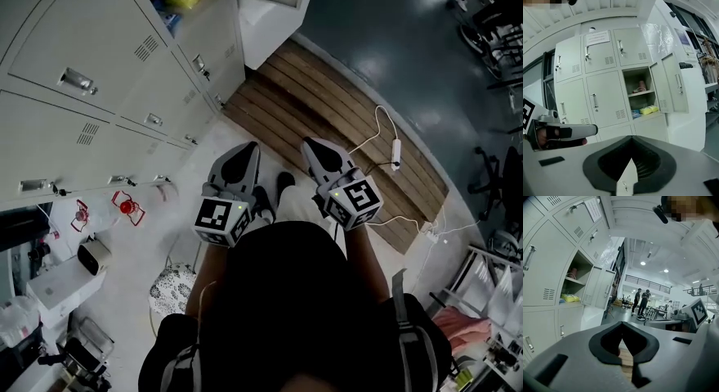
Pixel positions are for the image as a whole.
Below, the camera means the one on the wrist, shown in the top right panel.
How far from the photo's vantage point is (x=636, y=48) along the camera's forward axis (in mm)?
621

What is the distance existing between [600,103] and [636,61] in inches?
18.40

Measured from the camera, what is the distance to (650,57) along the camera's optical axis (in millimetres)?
620

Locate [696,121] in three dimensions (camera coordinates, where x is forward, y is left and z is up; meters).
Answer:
(0.534, -0.752, -0.238)

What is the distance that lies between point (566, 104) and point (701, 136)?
142.4 centimetres

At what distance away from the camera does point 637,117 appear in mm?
647

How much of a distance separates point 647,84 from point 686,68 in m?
0.46

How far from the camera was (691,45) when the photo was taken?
1.11m

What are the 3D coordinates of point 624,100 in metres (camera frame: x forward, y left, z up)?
(0.601, -0.029, -0.022)

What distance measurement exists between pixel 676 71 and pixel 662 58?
14.9 cm

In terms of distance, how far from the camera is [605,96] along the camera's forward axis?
0.60 metres

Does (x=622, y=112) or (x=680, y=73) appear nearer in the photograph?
(x=680, y=73)

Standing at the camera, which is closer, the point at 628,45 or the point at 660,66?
the point at 660,66

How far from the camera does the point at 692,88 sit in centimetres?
53.2

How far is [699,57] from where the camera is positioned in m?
1.12

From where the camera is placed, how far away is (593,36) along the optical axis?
617 mm

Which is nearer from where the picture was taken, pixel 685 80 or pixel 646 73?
pixel 685 80
